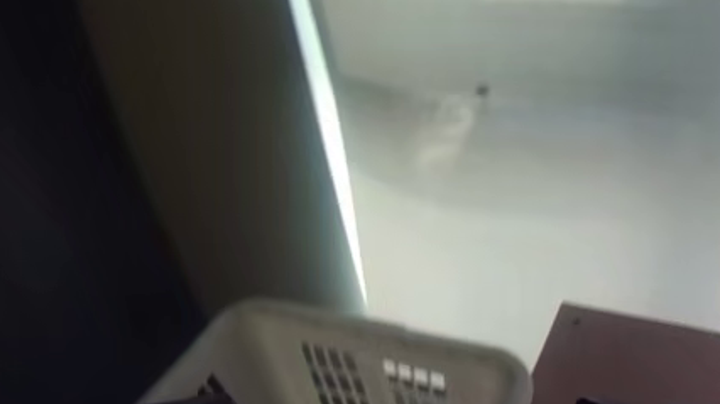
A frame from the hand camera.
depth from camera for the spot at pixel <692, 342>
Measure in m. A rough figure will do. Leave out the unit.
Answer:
0.51
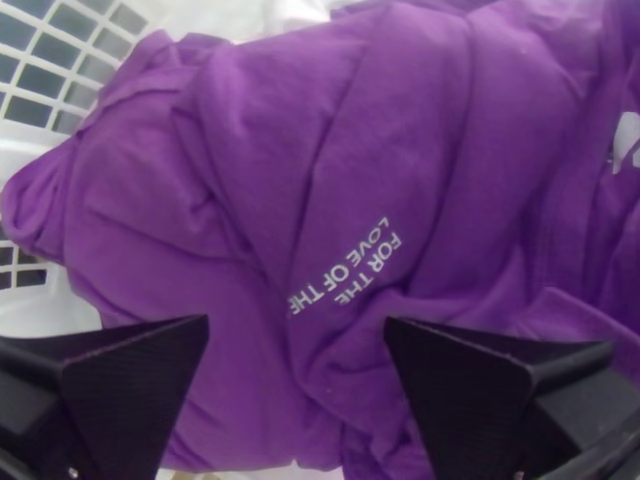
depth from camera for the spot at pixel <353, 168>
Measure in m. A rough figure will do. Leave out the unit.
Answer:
0.09
